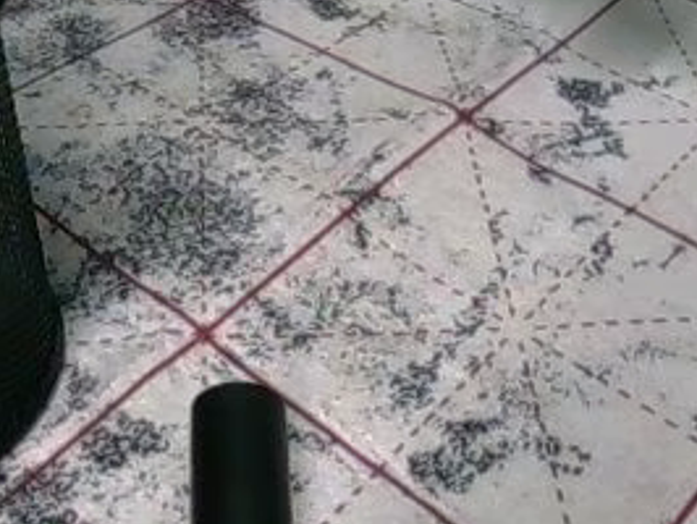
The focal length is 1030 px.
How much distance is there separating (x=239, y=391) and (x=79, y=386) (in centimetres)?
5.6

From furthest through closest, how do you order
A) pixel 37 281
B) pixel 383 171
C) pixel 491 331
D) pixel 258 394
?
pixel 383 171, pixel 491 331, pixel 37 281, pixel 258 394

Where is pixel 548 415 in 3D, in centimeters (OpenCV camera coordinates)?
(4.2, 3.3, 22.5)

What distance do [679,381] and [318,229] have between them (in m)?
0.089

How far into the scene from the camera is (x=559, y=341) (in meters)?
0.239

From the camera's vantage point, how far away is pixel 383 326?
0.783 ft

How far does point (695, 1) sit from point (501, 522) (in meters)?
0.201

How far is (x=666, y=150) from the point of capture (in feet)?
0.942

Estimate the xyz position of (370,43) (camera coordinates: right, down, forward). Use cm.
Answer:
(0.6, -6.5, 31.2)

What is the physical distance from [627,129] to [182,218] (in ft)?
0.408

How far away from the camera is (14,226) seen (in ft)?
0.613

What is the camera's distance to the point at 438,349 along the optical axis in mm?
235

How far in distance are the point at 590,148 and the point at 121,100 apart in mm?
128

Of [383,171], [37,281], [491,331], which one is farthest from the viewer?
[383,171]

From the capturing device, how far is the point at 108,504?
202 mm

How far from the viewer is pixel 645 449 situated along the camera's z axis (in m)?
0.221

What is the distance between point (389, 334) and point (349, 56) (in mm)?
105

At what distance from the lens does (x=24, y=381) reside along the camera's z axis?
206 millimetres

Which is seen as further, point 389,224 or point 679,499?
point 389,224

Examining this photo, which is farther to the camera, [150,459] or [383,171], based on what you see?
[383,171]

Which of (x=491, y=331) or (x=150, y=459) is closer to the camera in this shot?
(x=150, y=459)

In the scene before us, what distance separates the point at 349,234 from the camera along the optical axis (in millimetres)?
257

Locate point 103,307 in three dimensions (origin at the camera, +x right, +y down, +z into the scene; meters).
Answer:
(-0.057, 0.011, 0.235)
